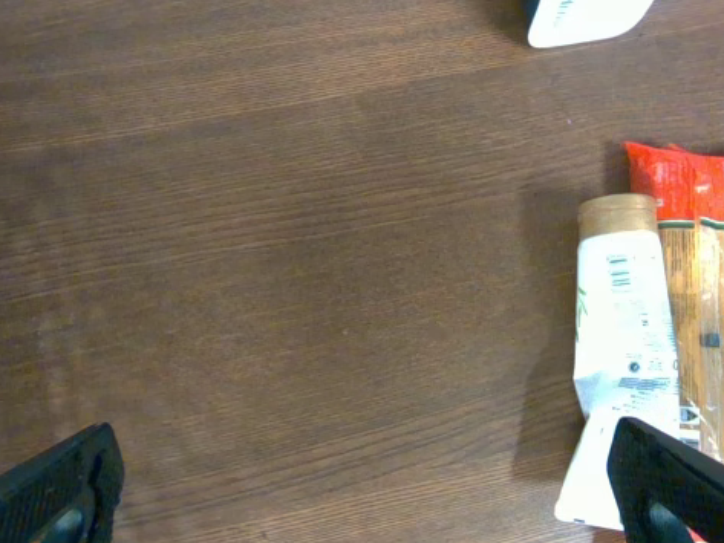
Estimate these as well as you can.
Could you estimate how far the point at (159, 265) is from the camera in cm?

35.1cm.

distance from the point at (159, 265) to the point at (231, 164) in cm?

8.9cm.

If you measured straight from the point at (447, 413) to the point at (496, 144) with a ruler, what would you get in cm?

19.9cm.

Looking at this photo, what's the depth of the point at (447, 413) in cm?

33.6cm.

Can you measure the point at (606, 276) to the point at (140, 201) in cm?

32.6cm.

